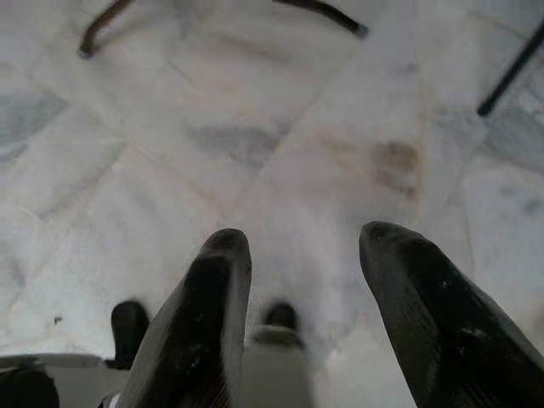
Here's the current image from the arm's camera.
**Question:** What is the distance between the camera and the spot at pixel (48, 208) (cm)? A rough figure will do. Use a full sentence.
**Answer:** Along the camera's viewing axis, the spot at pixel (48, 208) is 73 cm out.

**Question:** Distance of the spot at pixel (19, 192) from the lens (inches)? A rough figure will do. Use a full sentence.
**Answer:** The distance between the lens and the spot at pixel (19, 192) is 29 in.

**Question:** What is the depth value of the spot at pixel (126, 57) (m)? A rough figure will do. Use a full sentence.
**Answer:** The spot at pixel (126, 57) lies at roughly 0.79 m from the camera.

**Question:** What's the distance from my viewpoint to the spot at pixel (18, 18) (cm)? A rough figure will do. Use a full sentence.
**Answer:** From the lens, the spot at pixel (18, 18) is about 87 cm away.

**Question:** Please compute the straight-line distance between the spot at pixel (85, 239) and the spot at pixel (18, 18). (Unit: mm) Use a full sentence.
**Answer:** The vector from the spot at pixel (85, 239) to the spot at pixel (18, 18) has a length of 627 mm.

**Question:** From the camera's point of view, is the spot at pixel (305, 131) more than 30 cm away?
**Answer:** Yes.

